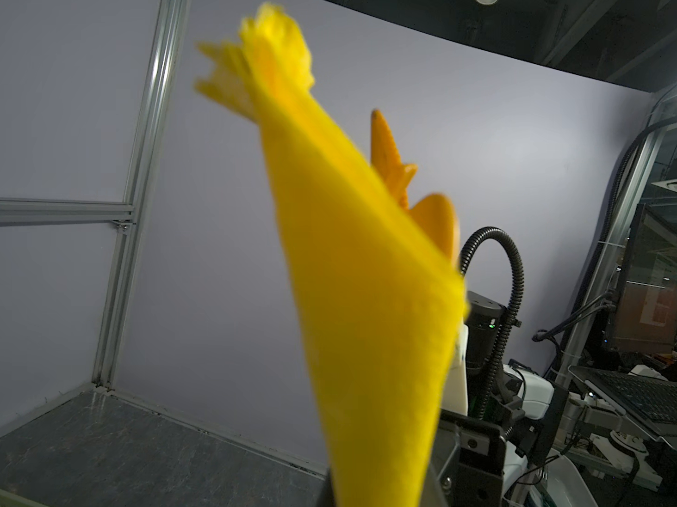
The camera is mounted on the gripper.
(1) Depth-wise, which is further back, pixel (157, 255) or pixel (531, 126)? Tell me briefly.
Solution: I think pixel (157, 255).
(2) For this image, determine the depth of pixel (27, 289). Tell me briefly.
Solution: It's about 63.9 cm away.
(3) Does pixel (19, 9) appear deeper in the image than pixel (133, 326)? Write 1 for yes and 0 for no.
Solution: 0
(4) Tell me the distance between pixel (402, 60) and pixel (19, 9). Tell me briefly.
Solution: About 62.5 cm.
